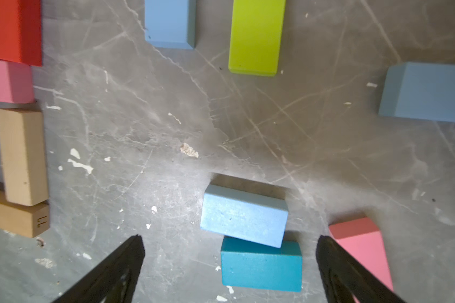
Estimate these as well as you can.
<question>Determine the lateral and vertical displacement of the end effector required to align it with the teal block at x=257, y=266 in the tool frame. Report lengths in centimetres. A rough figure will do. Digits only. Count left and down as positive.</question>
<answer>(-2, 5)</answer>
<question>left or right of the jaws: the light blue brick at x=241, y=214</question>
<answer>right</answer>
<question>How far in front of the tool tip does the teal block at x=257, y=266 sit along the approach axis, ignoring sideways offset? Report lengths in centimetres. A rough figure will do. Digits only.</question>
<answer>2</answer>
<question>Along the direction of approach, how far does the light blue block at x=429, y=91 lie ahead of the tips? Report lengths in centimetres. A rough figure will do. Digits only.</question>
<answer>4</answer>
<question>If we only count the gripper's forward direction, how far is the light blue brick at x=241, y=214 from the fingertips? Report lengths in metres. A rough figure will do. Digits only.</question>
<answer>0.03</answer>
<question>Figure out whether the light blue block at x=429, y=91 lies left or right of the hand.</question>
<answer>right</answer>
